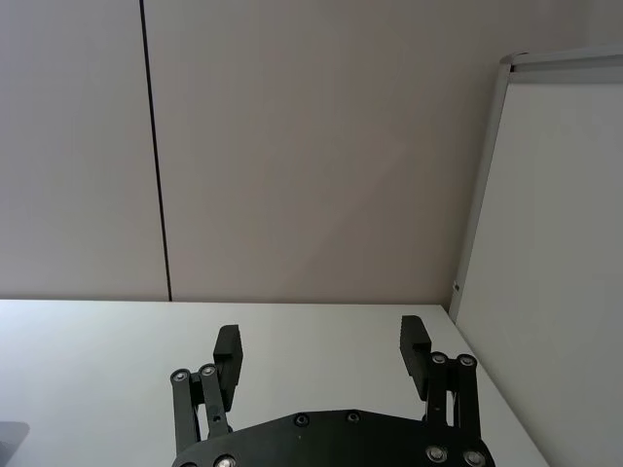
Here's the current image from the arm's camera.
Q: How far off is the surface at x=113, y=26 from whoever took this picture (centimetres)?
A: 44.1 centimeters
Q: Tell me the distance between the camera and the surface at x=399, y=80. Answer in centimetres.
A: 47.2 centimeters
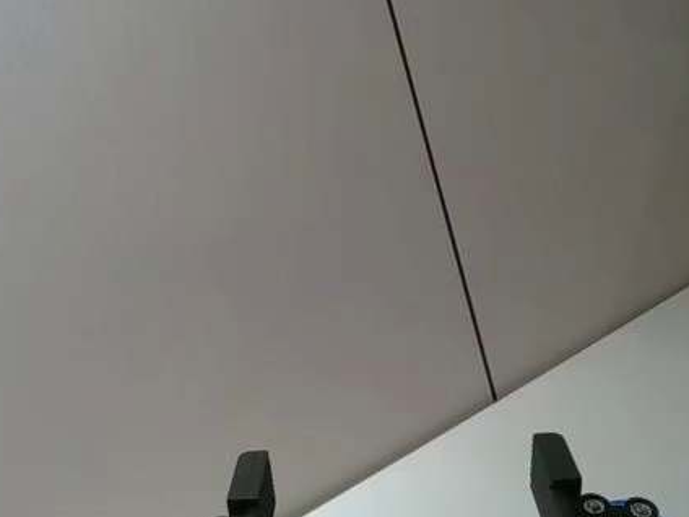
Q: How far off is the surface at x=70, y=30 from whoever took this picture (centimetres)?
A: 42.1 centimeters
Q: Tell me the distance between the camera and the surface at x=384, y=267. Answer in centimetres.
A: 54.6 centimeters
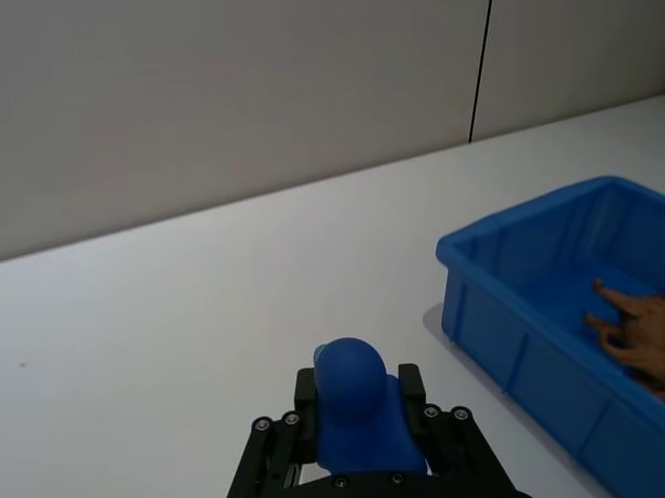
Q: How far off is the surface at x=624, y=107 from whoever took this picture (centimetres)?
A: 65.9 centimeters
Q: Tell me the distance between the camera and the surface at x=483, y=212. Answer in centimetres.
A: 42.7 centimeters
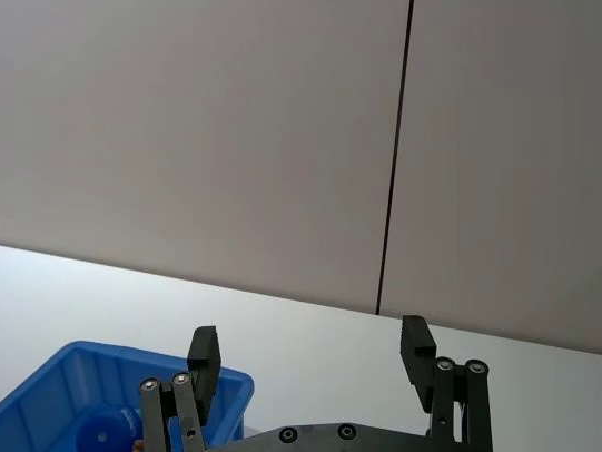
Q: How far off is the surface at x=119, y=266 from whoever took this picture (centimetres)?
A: 67.2 centimeters
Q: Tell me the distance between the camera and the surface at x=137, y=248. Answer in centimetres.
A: 65.5 centimeters
